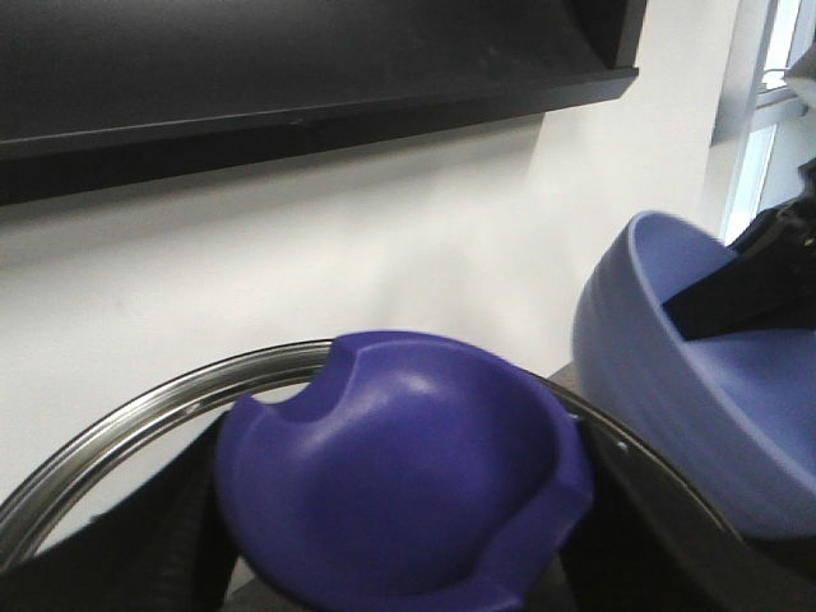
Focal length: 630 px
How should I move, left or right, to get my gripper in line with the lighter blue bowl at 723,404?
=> right
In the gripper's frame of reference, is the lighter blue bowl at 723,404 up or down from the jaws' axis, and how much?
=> down 3.2 cm
